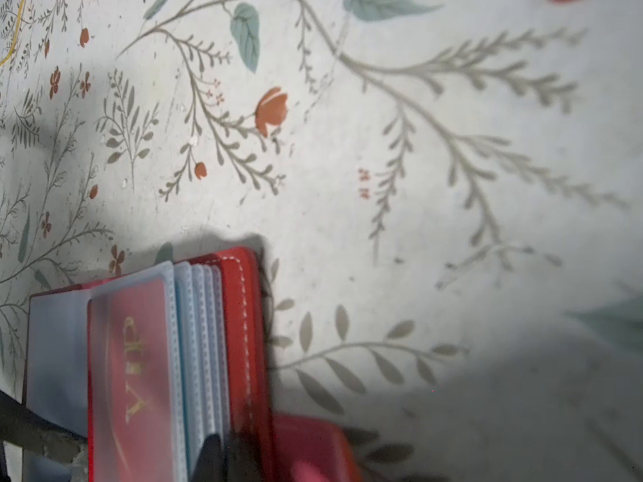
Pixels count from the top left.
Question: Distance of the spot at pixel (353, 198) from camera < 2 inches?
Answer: No.

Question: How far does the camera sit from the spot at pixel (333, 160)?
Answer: 3.6 inches from the camera.

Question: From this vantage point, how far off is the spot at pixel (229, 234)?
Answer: The spot at pixel (229, 234) sits about 4.3 inches away.

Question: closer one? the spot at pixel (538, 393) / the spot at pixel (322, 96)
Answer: Looks like the spot at pixel (538, 393).

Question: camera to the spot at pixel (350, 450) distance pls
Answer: Roughly 3.3 inches from the viewpoint.

